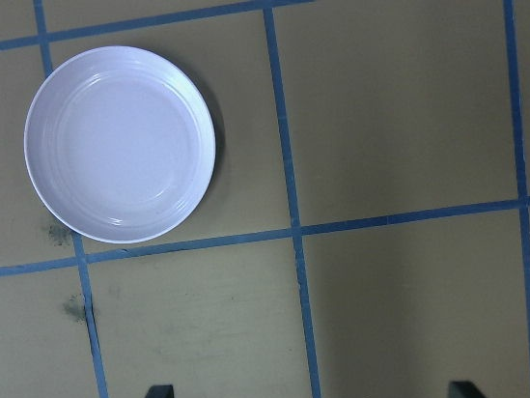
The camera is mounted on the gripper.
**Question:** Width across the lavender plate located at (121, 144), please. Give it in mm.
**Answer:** 197 mm.

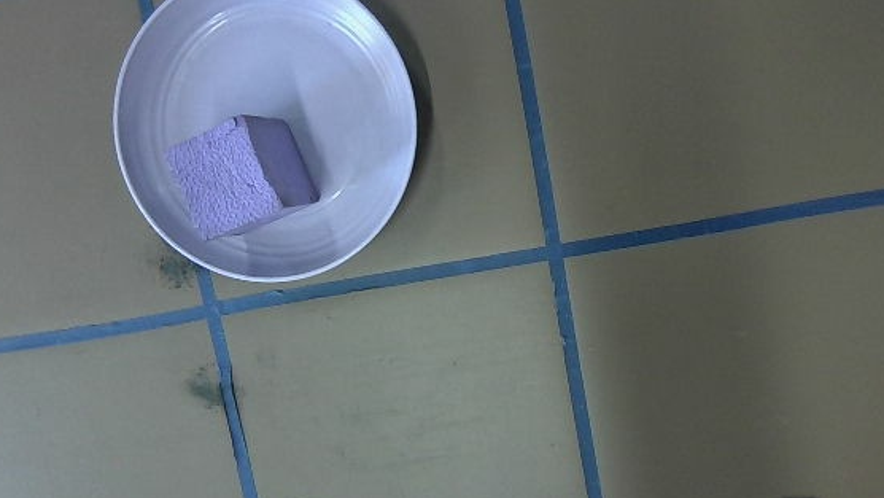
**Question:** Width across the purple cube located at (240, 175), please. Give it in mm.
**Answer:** 77 mm.

